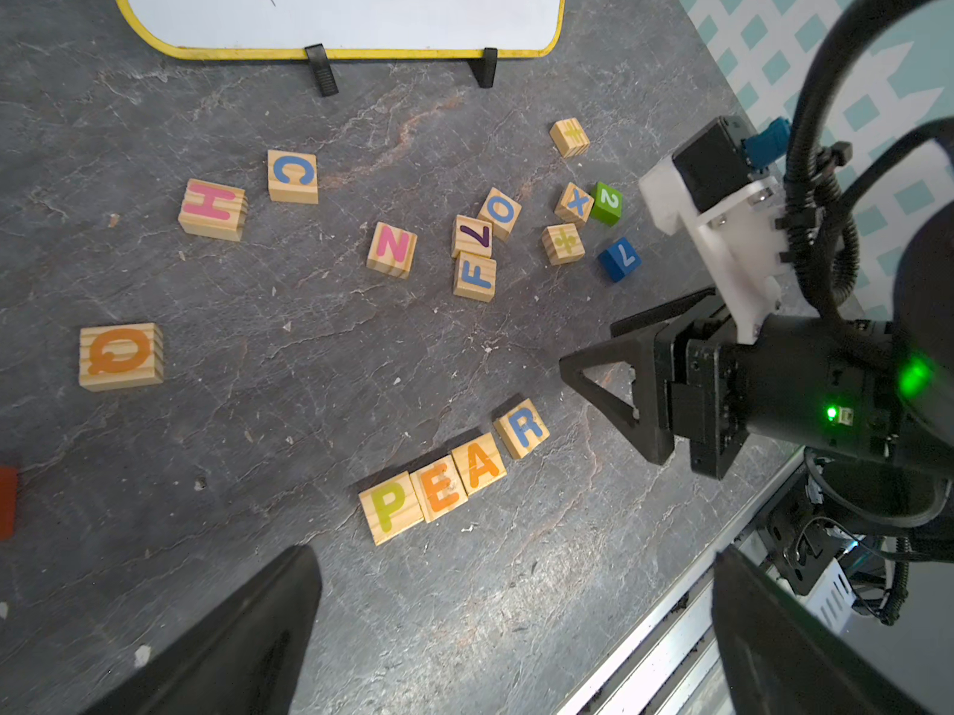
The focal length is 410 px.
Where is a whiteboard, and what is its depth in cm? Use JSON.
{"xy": [198, 25], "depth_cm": 25.9}
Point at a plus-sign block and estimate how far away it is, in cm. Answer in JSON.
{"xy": [560, 238], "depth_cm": 35.8}
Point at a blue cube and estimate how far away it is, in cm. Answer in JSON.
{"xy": [620, 258], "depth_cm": 37.7}
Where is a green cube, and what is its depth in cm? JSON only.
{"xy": [608, 198], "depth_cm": 39.6}
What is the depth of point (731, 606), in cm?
8.6
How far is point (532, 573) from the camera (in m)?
0.276
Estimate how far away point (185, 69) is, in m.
0.286
